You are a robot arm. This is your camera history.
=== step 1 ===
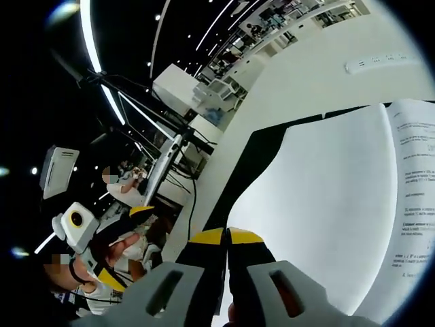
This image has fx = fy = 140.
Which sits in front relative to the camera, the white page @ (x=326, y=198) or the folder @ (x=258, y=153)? the white page
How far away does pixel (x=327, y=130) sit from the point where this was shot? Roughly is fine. 159mm
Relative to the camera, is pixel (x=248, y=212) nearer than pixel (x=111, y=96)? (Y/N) Y
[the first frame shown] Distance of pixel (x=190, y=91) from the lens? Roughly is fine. 3867mm
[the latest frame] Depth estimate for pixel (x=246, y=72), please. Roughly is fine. 2121mm
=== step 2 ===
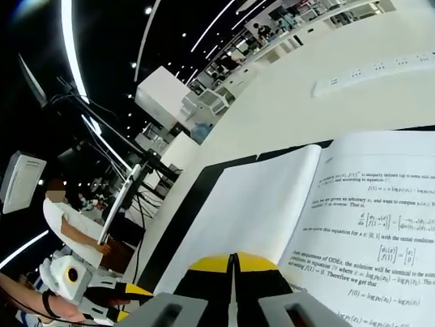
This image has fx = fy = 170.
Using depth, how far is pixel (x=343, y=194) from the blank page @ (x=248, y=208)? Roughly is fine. 98mm
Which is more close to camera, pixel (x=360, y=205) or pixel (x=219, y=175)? pixel (x=360, y=205)
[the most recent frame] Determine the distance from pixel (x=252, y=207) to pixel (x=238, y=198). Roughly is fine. 36mm
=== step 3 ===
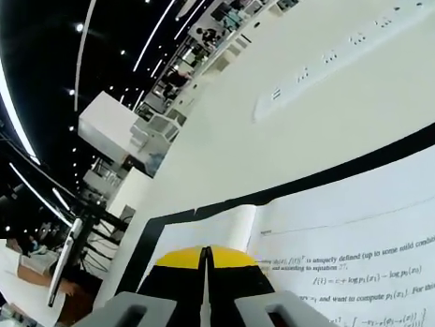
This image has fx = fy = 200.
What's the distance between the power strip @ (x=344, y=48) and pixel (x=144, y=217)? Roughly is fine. 400mm
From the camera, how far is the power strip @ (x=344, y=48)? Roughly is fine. 134mm
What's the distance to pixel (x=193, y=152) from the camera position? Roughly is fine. 337mm
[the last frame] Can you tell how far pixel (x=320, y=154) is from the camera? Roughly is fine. 107mm
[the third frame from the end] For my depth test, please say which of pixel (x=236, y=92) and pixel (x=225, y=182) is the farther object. pixel (x=236, y=92)
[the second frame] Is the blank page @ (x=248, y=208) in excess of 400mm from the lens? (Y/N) N
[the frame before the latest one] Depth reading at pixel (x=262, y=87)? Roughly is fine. 511mm
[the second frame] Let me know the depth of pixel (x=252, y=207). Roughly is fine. 163mm
